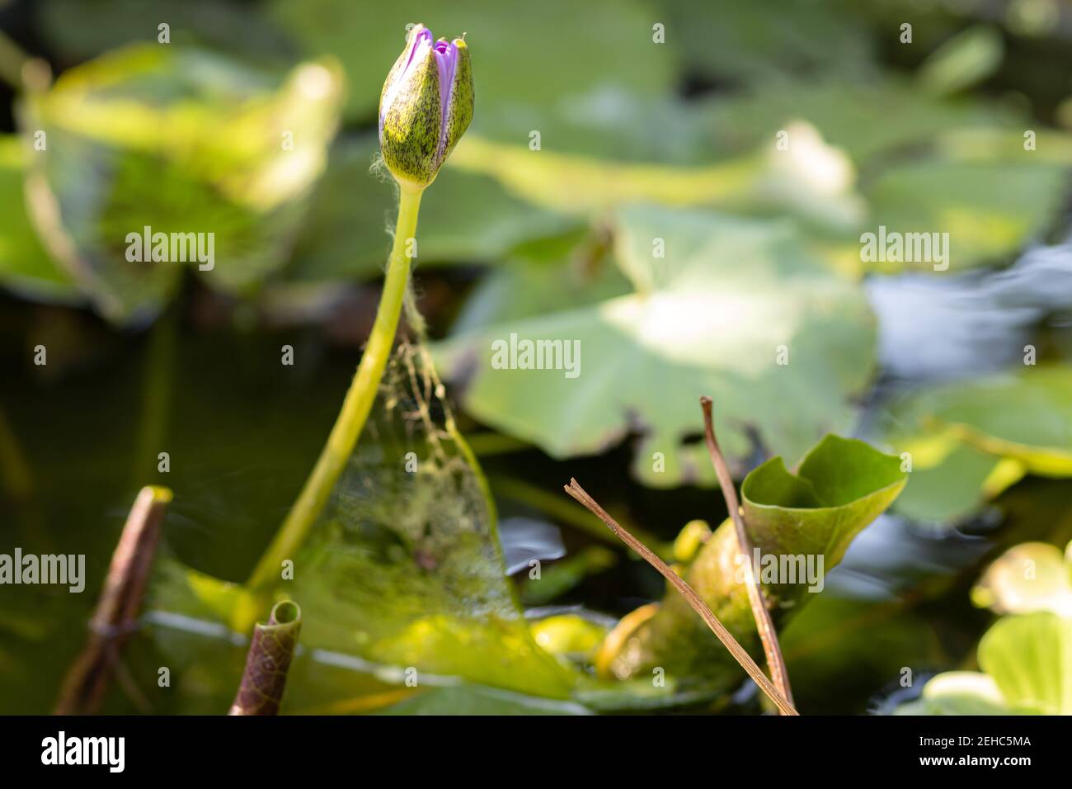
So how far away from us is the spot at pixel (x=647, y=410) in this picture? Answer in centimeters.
65.9 cm from the camera.
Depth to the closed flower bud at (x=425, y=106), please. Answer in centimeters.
Roughly 43.6 cm from the viewpoint.
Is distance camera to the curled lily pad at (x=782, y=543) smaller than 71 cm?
yes
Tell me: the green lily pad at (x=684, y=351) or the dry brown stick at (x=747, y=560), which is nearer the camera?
the dry brown stick
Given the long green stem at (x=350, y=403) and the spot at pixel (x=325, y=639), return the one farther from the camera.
It would be the spot at pixel (x=325, y=639).
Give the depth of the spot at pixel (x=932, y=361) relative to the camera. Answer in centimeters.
It's about 86.4 cm away.
